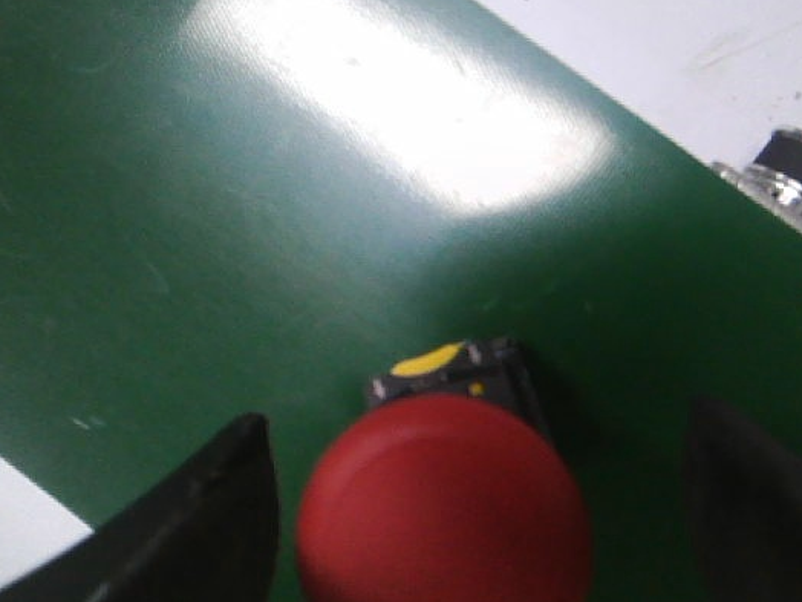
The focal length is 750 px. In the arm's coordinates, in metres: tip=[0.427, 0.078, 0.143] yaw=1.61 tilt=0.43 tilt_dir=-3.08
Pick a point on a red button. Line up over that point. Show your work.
Red button: at (446, 530)
Going straight down, the gripper lands at: (491, 466)
Gap right in the picture ~ -0.006 m
Gap up in the picture ~ -0.005 m
Picture right, in the arm's axes = (cos(yaw), sin(yaw)) = (cos(1.61), sin(1.61)) = (-0.039, 0.999)
Picture up, in the arm's axes = (-sin(yaw), cos(yaw)) = (-0.999, -0.039)
Move = gap right * picture right + gap up * picture up = -0.006 * (-0.039, 0.999) + (-0.005) * (-0.999, -0.039) = (0.005, -0.006) m
Goal = tip + move = (0.427, 0.078) + (0.005, -0.006) = (0.432, 0.072) m
Distance to move = sqrt(0.005**2 + (-0.006)**2) = 0.008 m
Lined up to begin with (within 0.02 m)? 0.008 < 0.02, so yes
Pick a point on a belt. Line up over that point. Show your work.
Belt: at (219, 186)
Going straight down, the gripper lands at: (491, 466)
Gap right in the picture ~ -0.060 m
Gap up in the picture ~ 0.054 m
Picture right, in the arm's axes = (cos(yaw), sin(yaw)) = (cos(1.61), sin(1.61)) = (-0.039, 0.999)
Picture up, in the arm's axes = (-sin(yaw), cos(yaw)) = (-0.999, -0.039)
Move = gap right * picture right + gap up * picture up = -0.060 * (-0.039, 0.999) + 0.054 * (-0.999, -0.039) = (-0.052, -0.062) m
Goal = tip + move = (0.427, 0.078) + (-0.052, -0.062) = (0.375, 0.016) m
Distance to move = sqrt((-0.052)**2 + (-0.062)**2) = 0.081 m
Lined up to begin with (within 0.02 m)? 0.081 >= 0.02, so no
